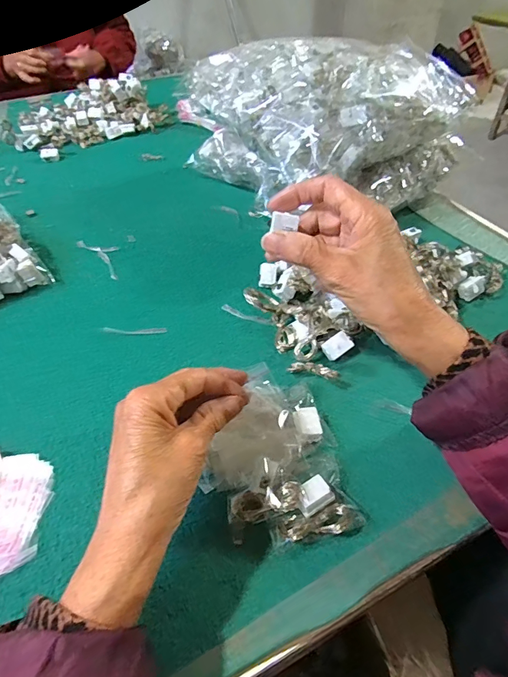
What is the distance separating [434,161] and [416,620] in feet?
2.436

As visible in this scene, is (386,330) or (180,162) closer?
(386,330)

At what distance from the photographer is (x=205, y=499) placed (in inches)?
12.00

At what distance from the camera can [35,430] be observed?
0.349 m

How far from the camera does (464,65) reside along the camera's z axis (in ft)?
6.850

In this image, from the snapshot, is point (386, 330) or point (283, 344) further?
point (283, 344)

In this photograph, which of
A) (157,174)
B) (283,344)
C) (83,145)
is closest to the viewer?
(283,344)

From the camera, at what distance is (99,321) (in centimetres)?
43.6

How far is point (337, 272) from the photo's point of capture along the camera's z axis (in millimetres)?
260

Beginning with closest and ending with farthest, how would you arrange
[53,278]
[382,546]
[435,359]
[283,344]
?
[435,359] < [382,546] < [283,344] < [53,278]

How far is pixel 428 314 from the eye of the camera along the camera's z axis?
256 mm

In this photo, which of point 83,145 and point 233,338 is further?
point 83,145

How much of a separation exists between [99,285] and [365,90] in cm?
36.7

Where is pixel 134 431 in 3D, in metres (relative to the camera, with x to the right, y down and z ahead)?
(-0.069, 0.053, 0.231)

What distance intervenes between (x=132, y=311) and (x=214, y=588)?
0.289 meters

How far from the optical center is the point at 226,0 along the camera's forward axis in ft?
5.231

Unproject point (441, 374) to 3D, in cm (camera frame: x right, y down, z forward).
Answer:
(12.0, 2.3, 25.9)

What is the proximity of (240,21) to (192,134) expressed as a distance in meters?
1.311

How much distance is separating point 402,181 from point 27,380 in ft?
1.600

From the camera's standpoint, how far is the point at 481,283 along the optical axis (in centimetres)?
43.9

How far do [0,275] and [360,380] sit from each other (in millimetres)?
401

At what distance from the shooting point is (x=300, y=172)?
439 millimetres

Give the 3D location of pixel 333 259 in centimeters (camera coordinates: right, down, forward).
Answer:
(5.2, -5.1, 26.3)
